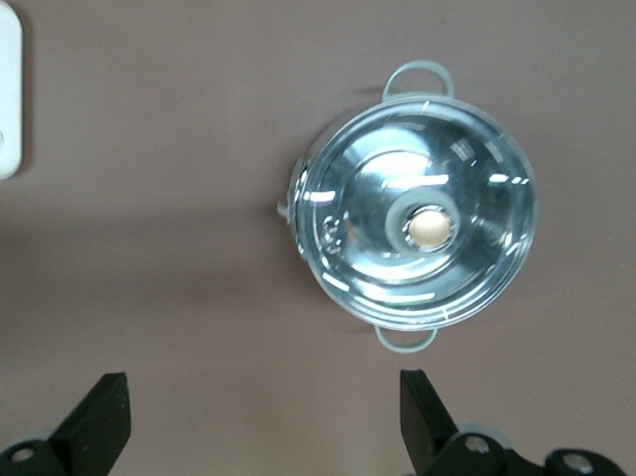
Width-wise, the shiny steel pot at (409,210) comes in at 24cm.
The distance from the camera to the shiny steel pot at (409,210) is 43cm.
